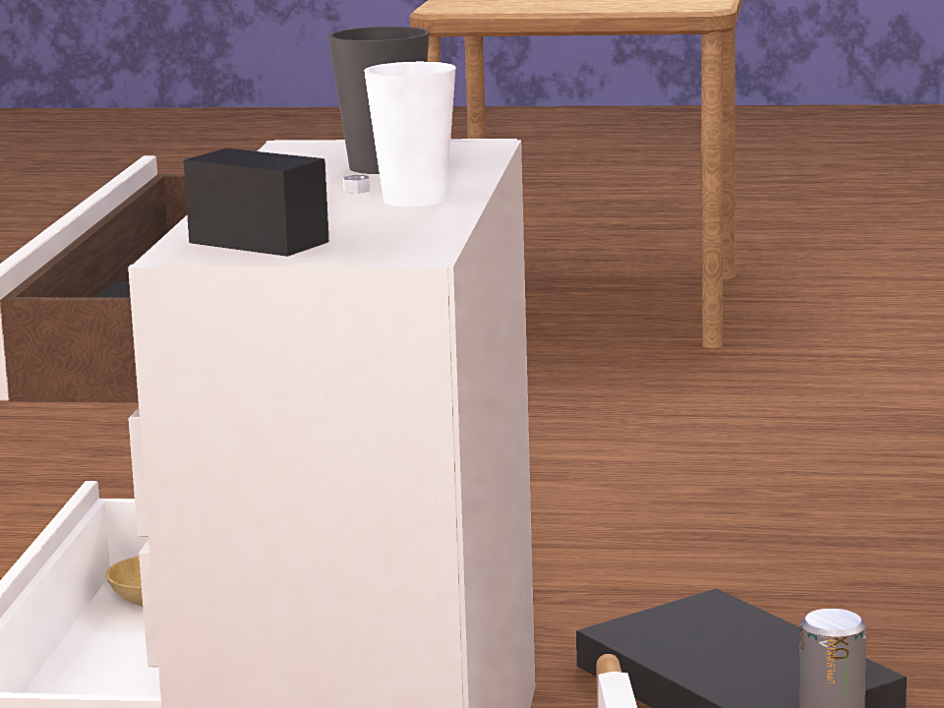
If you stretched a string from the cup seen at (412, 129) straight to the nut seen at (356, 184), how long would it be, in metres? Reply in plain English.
Estimated: 0.09 meters.
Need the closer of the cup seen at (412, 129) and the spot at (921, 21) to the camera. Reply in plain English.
It's the cup seen at (412, 129).
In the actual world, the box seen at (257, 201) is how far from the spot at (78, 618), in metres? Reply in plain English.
~0.57 meters
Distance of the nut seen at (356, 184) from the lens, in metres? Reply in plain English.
1.72 meters from the camera.
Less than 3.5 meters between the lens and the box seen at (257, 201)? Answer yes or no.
yes
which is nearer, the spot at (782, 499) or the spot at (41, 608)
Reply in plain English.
It looks like the spot at (41, 608) is nearer.
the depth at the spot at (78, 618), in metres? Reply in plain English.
The camera is 1.96 meters from the spot at (78, 618).
